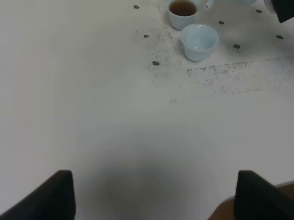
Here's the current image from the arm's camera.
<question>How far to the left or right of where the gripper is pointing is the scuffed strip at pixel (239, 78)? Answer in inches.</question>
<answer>Right by 5.1in</answer>
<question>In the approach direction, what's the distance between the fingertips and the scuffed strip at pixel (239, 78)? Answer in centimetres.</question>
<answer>29.1cm</answer>
